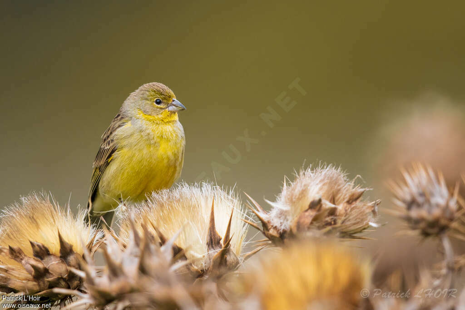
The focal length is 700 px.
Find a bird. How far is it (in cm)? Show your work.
Location: (137, 152)
Opposite edges: (97, 226), (171, 91)
Span in the image = sqrt((171 - 97)^2 + (226 - 91)^2) = 154 px
True span ≈ 9.8 cm
Depth = focal length * true span / span in the image = 700 * 9.8 / 154 = 44.5 cm
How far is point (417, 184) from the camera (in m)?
0.25
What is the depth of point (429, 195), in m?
0.25
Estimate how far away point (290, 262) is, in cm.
23.0
